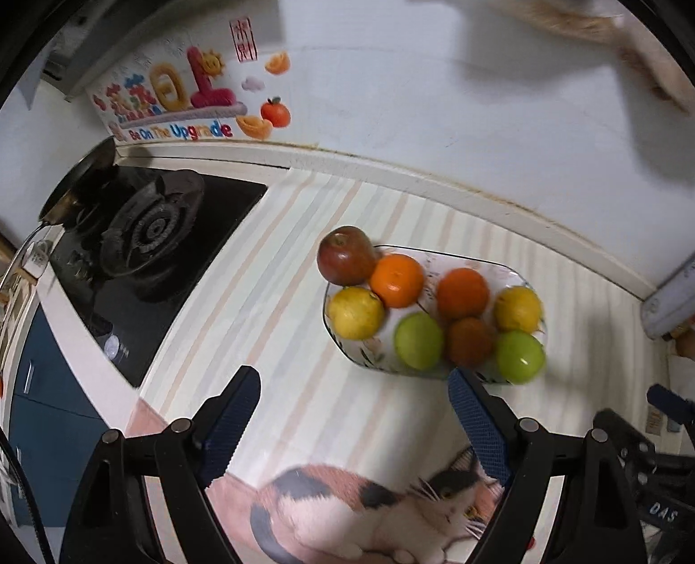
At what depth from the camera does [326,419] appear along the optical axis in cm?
27.5

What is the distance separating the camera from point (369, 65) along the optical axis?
271 mm

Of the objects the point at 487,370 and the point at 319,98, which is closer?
the point at 487,370

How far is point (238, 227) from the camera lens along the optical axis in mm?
420

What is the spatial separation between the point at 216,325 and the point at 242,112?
380 mm

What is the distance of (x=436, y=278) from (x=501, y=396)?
17.1 centimetres

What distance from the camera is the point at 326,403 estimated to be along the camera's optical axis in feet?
0.933

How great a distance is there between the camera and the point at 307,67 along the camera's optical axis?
0.985 ft

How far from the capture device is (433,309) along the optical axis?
1.063 feet

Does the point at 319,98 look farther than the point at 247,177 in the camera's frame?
No

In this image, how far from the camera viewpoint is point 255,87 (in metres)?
0.356

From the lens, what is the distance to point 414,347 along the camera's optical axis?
257 mm

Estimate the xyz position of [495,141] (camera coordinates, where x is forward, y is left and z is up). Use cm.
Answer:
(29.1, -19.2, 18.8)

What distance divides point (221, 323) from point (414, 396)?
0.261 m

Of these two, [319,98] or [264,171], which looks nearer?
[319,98]

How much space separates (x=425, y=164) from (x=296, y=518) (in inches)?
19.76

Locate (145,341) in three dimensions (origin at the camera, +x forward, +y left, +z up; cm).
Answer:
(32.8, 30.6, -8.7)
